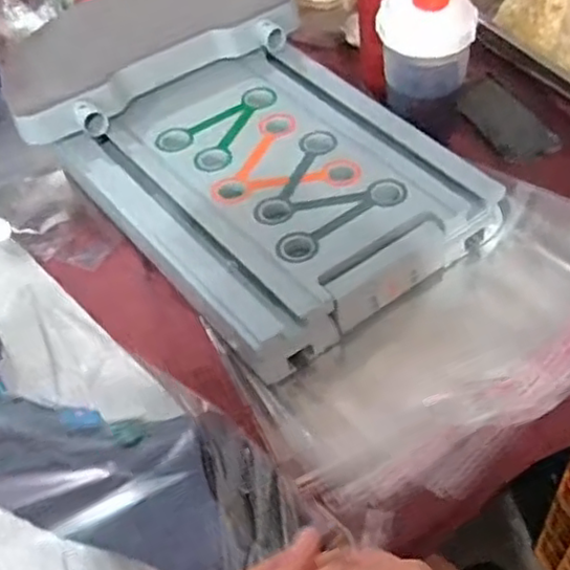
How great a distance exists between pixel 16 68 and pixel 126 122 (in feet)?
0.370

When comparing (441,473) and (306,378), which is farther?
(306,378)

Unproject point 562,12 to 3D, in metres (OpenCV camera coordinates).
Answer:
(0.347, -0.336, 0.850)

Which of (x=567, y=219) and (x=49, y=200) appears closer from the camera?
(x=567, y=219)

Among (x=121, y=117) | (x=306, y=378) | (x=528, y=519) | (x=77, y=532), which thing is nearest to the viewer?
(x=77, y=532)

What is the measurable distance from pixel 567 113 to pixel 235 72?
396 mm

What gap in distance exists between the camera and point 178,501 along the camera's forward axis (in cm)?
40.3

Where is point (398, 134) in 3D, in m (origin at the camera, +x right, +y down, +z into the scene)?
(0.123, -0.156, 0.730)

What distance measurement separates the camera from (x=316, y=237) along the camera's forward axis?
0.637m

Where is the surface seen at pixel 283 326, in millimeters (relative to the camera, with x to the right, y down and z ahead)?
(0, 37, 579)

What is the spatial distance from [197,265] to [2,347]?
217 millimetres

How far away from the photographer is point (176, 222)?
0.683m

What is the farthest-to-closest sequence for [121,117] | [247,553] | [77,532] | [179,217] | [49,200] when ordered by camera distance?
[49,200], [121,117], [179,217], [77,532], [247,553]

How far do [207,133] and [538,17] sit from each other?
1.477 ft

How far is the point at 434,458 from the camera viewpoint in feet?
1.729

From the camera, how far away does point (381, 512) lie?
497 mm

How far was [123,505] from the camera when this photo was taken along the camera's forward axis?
41.1 centimetres

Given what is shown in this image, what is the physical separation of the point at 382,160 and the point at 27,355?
15.64 inches

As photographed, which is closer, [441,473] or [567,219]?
[441,473]

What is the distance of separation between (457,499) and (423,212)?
267mm

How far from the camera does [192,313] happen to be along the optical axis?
0.689 meters

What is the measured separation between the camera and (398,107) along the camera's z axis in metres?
0.764

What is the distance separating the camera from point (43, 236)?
0.844 m
